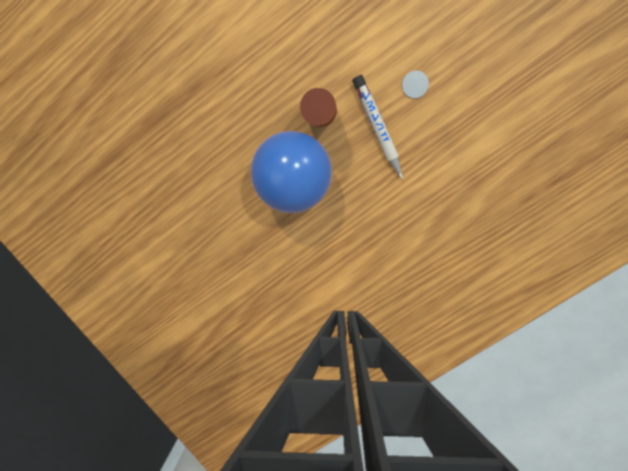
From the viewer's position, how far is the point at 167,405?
0.449m

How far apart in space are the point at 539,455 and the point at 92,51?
170.8cm

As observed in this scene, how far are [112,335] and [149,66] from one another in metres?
0.264

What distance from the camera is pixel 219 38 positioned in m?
0.364

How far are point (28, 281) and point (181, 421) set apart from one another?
44.9 centimetres

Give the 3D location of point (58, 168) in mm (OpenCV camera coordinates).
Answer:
(-238, -63, 399)

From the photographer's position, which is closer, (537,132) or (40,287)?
(537,132)

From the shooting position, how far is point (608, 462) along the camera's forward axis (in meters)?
1.443

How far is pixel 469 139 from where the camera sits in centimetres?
36.9

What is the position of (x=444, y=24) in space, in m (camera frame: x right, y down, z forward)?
(0.107, -0.173, 0.350)

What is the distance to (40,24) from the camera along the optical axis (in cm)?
37.1

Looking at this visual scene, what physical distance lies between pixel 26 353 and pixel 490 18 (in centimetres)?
73.1

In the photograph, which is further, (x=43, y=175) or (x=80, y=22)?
(x=43, y=175)

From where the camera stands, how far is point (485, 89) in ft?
1.179

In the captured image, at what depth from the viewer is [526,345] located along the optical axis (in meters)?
1.369

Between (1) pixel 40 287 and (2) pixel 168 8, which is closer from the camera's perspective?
(2) pixel 168 8

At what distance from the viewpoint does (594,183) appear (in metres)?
0.371
